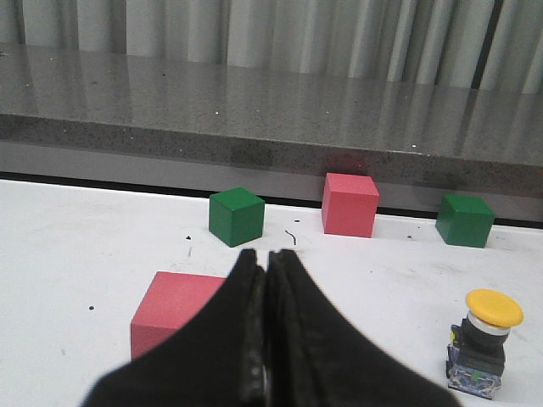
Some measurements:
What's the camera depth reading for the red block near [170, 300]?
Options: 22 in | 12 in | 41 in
12 in
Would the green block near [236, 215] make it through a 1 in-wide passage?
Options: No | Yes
No
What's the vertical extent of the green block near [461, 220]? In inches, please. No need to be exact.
2 in
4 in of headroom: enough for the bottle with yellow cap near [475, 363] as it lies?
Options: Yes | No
Yes
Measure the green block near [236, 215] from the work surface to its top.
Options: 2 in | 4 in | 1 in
2 in
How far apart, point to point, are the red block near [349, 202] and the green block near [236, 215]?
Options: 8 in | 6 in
6 in
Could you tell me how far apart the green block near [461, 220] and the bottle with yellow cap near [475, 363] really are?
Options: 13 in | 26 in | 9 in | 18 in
9 in
